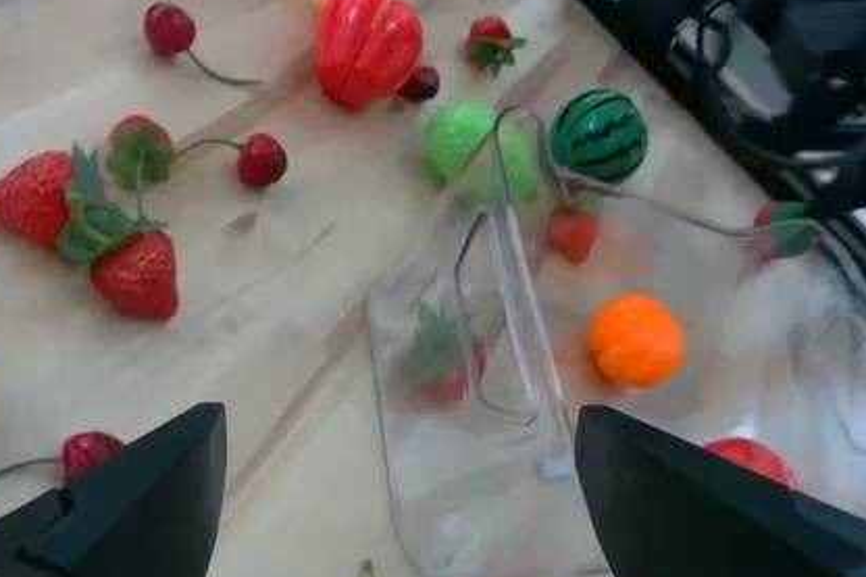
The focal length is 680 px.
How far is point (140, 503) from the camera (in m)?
0.072
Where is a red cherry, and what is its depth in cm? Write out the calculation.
Location: (167, 23)
Edges: (169, 5), (169, 57)
Apparent span = 57 - 5 = 52 px
Actual span: about 2.3 cm
Distance from the camera = focal length * actual span / apparent span = 680 * 2.3 / 52 = 30.1 cm
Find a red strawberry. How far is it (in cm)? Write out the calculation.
Location: (26, 201)
Edges: (13, 231), (50, 150)
Apparent span = sqrt((50 - 13)^2 + (231 - 150)^2) = 89 px
Actual span: about 3.1 cm
Distance from the camera = focal length * actual span / apparent span = 680 * 3.1 / 89 = 23.7 cm
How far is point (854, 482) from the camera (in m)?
0.464
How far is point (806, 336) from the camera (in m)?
0.533
